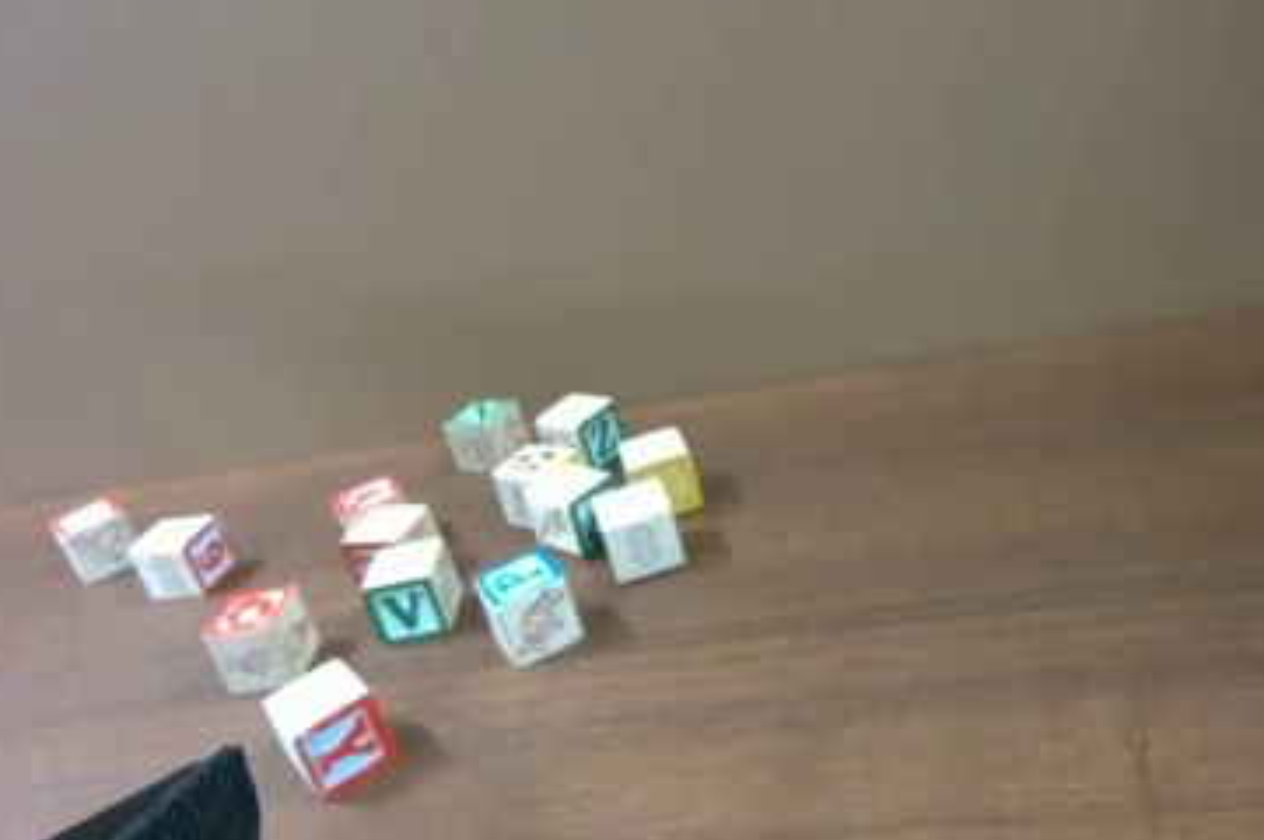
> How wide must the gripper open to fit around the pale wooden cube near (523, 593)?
approx. 3.2 cm
